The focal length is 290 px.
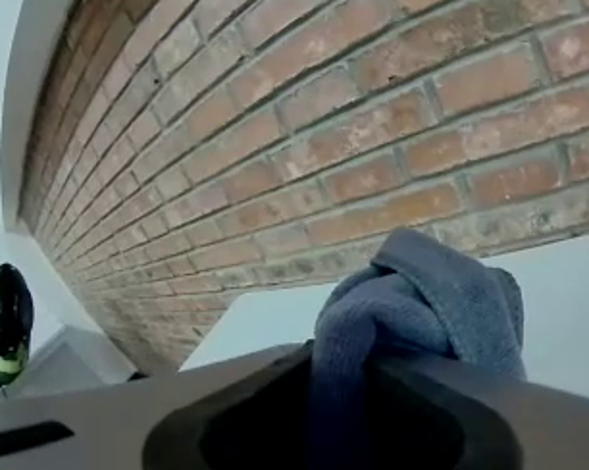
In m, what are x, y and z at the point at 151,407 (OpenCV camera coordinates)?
(-0.035, 0.042, 0.064)

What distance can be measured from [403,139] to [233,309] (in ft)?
1.55

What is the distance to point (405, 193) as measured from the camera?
0.35 metres

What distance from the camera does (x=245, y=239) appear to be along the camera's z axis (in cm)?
54.6

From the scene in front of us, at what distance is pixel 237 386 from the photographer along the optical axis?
0.259 feet

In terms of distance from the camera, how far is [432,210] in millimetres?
343

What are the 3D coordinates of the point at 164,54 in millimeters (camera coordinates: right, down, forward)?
(-219, -283, 405)

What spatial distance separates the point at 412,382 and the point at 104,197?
895mm

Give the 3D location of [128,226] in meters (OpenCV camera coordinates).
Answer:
(-0.462, -0.016, 0.767)

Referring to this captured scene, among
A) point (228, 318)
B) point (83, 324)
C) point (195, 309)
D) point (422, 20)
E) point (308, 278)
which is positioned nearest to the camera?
point (422, 20)

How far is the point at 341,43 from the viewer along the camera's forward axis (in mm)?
282

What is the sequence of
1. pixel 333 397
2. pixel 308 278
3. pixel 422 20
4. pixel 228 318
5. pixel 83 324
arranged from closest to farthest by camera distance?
pixel 333 397 < pixel 422 20 < pixel 308 278 < pixel 228 318 < pixel 83 324

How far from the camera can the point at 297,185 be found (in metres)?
0.42

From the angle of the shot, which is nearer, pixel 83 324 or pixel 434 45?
pixel 434 45

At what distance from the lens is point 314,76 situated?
12.52 inches

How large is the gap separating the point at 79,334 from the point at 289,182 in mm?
2219

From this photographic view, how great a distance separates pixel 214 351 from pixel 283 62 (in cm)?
47.6

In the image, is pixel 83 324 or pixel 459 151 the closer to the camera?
pixel 459 151

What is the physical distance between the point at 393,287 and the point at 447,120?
263 mm

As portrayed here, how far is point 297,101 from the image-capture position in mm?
347

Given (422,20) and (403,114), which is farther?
(403,114)

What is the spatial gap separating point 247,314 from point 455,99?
497 mm

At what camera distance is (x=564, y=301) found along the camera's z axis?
0.741 ft
